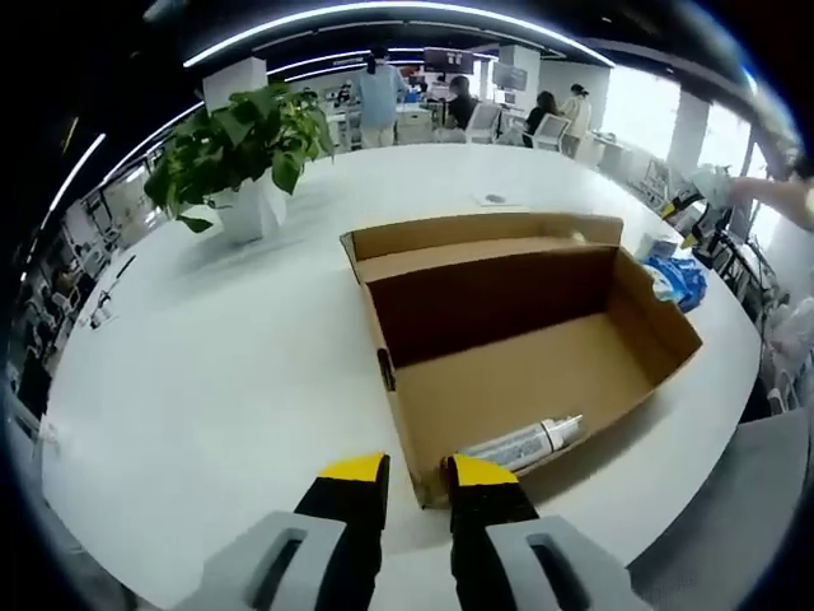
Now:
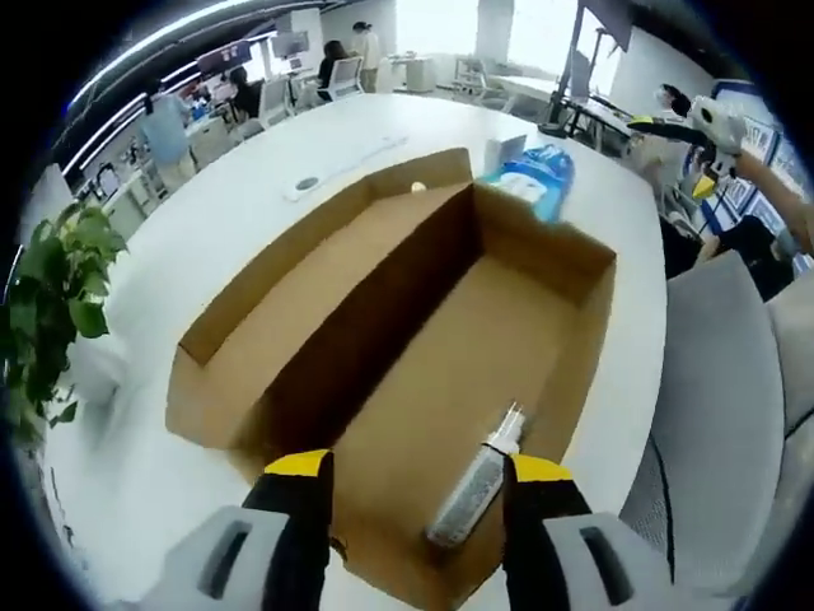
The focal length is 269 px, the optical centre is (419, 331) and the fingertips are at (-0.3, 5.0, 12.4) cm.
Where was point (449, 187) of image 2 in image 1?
[599, 244]
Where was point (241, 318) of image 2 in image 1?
[404, 250]
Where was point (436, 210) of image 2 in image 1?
[582, 252]
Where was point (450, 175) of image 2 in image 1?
[604, 236]
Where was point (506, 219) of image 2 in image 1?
[631, 286]
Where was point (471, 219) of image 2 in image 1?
[607, 280]
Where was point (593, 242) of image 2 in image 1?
[689, 327]
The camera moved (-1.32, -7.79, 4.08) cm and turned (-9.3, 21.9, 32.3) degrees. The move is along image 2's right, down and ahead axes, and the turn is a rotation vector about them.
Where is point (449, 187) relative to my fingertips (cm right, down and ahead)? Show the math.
In image 1: (599, 244)
Lens distortion: too large to triangulate
Depth ≈ 23.4 cm
Right of the camera ≈ 2.9 cm
Down from the camera ≈ -14.0 cm
From the fingertips = (right, down, depth) - fingertips = (2.9, -14.0, 23.4) - (-0.3, 5.0, 12.4) = (3.2, -19.0, 11.0) cm
Would closing now pinch that exact spot? no
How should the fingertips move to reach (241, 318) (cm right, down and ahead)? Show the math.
In image 1: (404, 250)
Lens distortion: large, but it mostly cancels out here
With the camera's turn undone = (404, 250) rotated by (9.3, -21.9, -32.3) degrees = (228, 244)
Parallax in y = 244 - 318 = -74 px
Pixels from centre = 244 - 331 = -87 px
Depth = (focal length · move down - pixels from centre · move ahead) / parallax = (269 · (-7.79) - (-87) · 4.08) / (-74) = (-2095.51 - (-354.96)) / (-74) = -1740.55 / (-74) = 23.5 cm
Right of the camera ≈ -18.6 cm
Down from the camera ≈ -1.3 cm
From the fingertips = (right, down, depth) - fingertips = (-18.6, -1.3, 23.5) - (-0.3, 5.0, 12.4) = (-18.3, -6.3, 11.1) cm
Would closing now pinch that exact spot? no
